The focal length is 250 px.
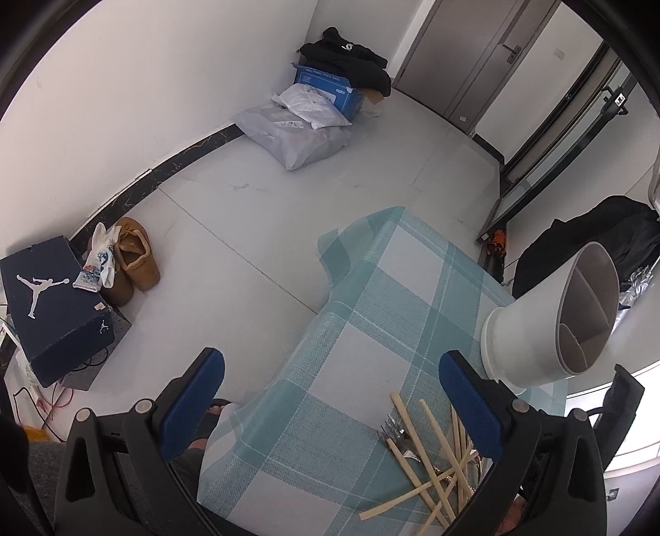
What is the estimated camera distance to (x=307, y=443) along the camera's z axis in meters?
0.167

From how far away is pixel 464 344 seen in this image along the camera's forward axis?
0.255m

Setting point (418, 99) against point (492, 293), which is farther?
point (418, 99)

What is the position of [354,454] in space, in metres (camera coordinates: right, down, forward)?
(0.020, 0.141, 0.172)

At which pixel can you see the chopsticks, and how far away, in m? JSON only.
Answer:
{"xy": [428, 466], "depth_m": 0.175}

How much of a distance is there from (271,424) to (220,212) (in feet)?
2.375

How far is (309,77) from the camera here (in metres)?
0.878

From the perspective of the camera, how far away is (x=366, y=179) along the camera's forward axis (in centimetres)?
100.5

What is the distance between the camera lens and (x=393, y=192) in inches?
40.09

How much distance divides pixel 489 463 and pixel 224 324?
61.6 cm

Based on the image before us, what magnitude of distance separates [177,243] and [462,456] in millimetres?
801

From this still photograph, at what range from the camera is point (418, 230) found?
309 millimetres

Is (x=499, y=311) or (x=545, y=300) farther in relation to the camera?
(x=499, y=311)

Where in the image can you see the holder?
(548, 326)

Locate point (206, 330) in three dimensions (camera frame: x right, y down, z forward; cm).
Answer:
(-30.9, 12.2, 58.1)

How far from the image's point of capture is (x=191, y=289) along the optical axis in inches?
24.08

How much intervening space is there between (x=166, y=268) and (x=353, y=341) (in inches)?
24.65

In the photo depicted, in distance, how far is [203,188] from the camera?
0.757m

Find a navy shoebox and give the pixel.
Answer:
[53,304]

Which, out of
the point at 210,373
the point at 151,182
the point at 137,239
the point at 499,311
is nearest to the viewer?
the point at 210,373
